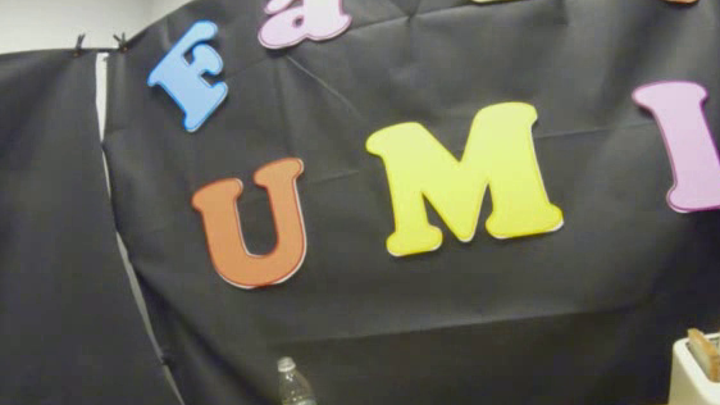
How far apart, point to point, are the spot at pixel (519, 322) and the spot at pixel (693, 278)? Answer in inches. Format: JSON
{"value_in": 14.8}

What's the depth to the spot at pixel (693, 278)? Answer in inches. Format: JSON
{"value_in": 23.0}

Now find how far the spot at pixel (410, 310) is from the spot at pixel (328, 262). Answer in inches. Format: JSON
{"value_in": 8.4}

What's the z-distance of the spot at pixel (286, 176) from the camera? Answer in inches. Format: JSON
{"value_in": 36.3}

